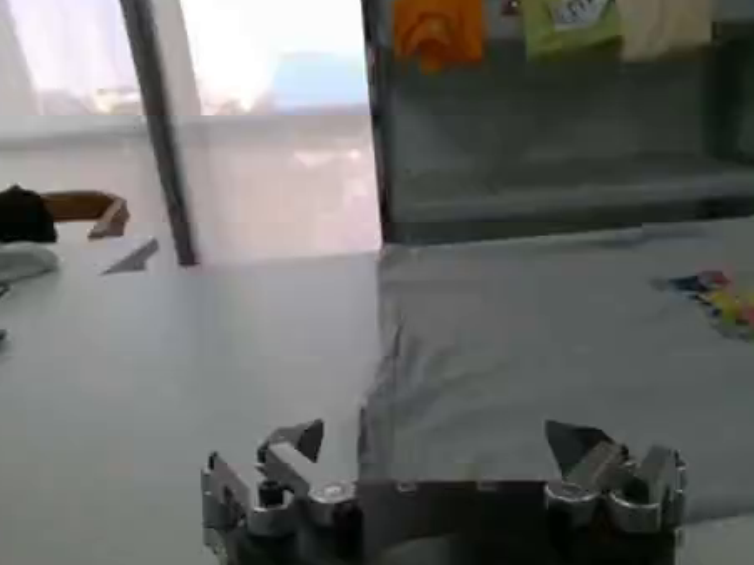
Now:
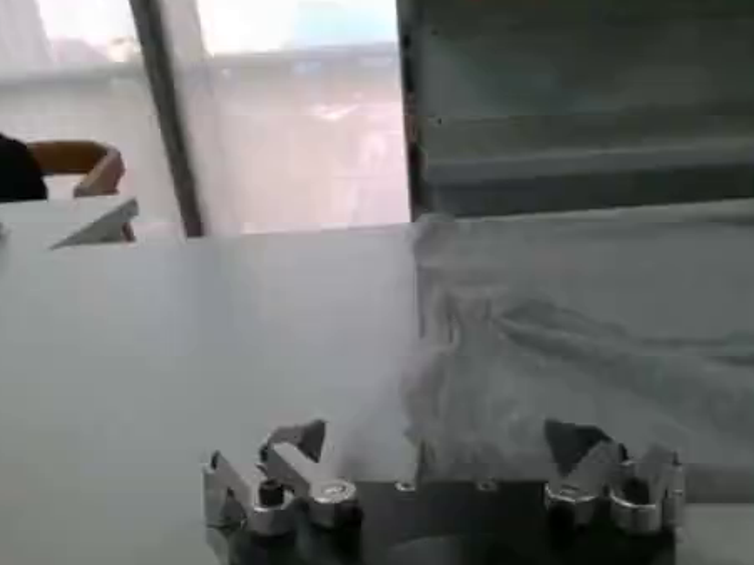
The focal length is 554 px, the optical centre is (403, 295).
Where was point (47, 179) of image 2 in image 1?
[58, 225]
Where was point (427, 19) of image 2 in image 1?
[394, 85]
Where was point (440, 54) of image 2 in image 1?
[408, 116]
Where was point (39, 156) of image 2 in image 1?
[51, 204]
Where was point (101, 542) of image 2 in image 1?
[193, 415]
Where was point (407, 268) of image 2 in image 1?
[371, 279]
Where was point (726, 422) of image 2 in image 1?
[551, 351]
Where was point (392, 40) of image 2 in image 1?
[367, 102]
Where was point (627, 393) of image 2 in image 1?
[499, 341]
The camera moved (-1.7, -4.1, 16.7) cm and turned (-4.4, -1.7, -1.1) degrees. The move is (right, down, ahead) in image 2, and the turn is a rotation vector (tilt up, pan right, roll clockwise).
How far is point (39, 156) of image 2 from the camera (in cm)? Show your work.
In image 1: (51, 204)
Lens distortion: small
Corrected for the turn = (51, 204) rotated by (4.4, 1.7, 1.1) degrees = (70, 155)
Shift in x = 70 - 39 = 31 px
Pixels from centre = 70 - 403 = -333 px
Depth = (focal length * move right - pixels from centre * move ahead) / shift = (554 * (-1.7) - (-333) * 16.7) / 31 = (-941.8 - (-5561.1)) / 31 = 4619.3 / 31 = 149.0 cm
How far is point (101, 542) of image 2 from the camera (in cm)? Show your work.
In image 1: (193, 415)
Lens distortion: small
Corrected for the turn = (193, 415) rotated by (4.4, 1.7, 1.1) degrees = (212, 366)
Shift in y = 366 - 542 = -176 px
Pixels from centre = 366 - 295 = 71 px
Depth = (focal length * move down - pixels from centre * move ahead) / shift = (554 * (-4.1) - 71 * 16.7) / (-176) = (-2271.4 - 1185.7) / (-176) = -3457.1 / (-176) = 19.6 cm
